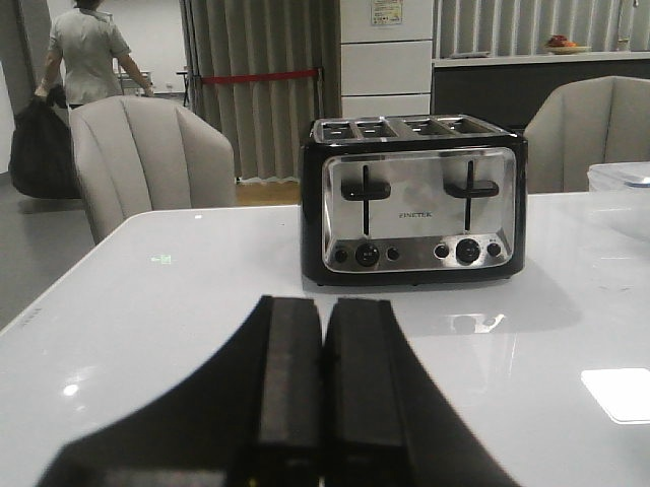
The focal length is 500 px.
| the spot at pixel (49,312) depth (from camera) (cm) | 56.7 |
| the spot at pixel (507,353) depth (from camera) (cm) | 45.7 |
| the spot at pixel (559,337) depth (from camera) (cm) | 48.0 |
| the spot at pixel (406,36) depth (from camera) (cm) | 316.6 |
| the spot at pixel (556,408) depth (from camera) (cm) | 38.6 |
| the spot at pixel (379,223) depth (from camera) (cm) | 56.8 |
